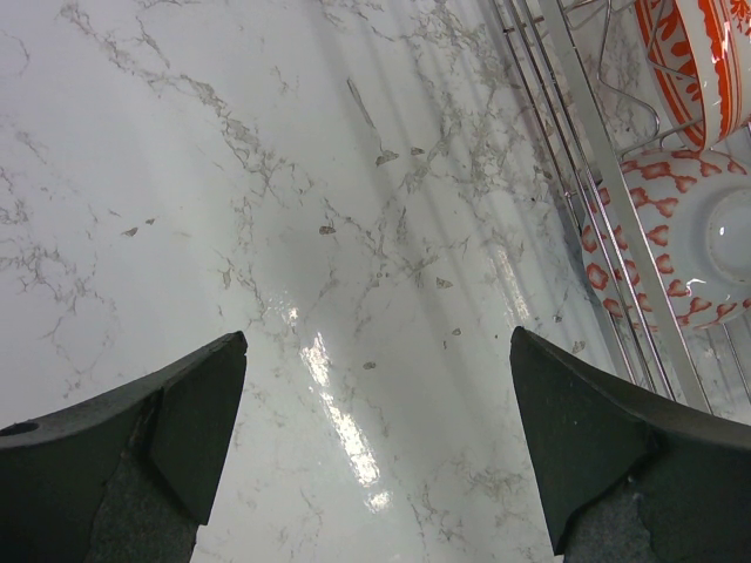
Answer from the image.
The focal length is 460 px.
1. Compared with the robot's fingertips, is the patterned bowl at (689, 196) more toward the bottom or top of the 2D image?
The patterned bowl at (689, 196) is nearer the top of the 2D image than the robot's fingertips.
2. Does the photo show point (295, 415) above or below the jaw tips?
Point (295, 415) appears below the jaw tips in the photo.
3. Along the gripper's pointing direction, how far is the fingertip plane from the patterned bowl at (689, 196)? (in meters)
The gripper's remaining advance to be level with the patterned bowl at (689, 196) is 0.108 m.
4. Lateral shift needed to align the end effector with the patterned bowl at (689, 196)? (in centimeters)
Measured sideways from the fingers, the position of the patterned bowl at (689, 196) is 16.4 cm to the right.
